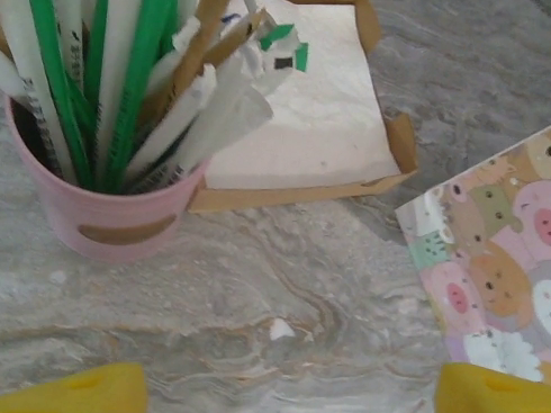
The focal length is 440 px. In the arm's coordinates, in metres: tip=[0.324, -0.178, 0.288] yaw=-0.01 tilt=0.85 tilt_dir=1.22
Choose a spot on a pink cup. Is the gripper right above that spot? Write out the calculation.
Pink cup: at (105, 226)
Going straight down, the gripper lands at: (163, 381)
Offset right in the image ≈ -0.050 m
Offset up in the image ≈ 0.084 m
Image right, in the arm's axes = (cos(yaw), sin(yaw)) = (cos(-0.01), sin(-0.01)) = (1.000, -0.010)
Image up, in the arm's axes = (-sin(yaw), cos(yaw)) = (0.010, 1.000)
Move = offset right × image right + offset up × image up = -0.050 × (1.000, -0.010) + 0.084 × (0.010, 1.000) = (-0.049, 0.085) m
Goal = tip + move = (0.324, -0.178) + (-0.049, 0.085) = (0.275, -0.093) m
Distance to move = √((-0.049)² + 0.085²) = 0.098 m
Lined up (within 0.02 m)? 0.098 ≥ 0.02, so no
